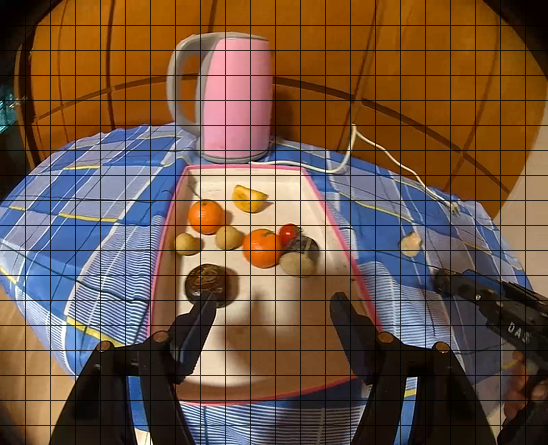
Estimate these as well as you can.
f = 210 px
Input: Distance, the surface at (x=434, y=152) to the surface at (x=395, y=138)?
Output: 14.0 cm
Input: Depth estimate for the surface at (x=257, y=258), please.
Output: 19.9 cm
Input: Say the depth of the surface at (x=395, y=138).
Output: 44.4 cm
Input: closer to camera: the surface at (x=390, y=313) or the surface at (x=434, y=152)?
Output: the surface at (x=390, y=313)
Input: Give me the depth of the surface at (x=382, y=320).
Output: 18.3 cm
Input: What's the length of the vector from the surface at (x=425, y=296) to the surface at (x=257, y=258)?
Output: 23.3 cm
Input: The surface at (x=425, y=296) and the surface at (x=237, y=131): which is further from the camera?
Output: the surface at (x=237, y=131)
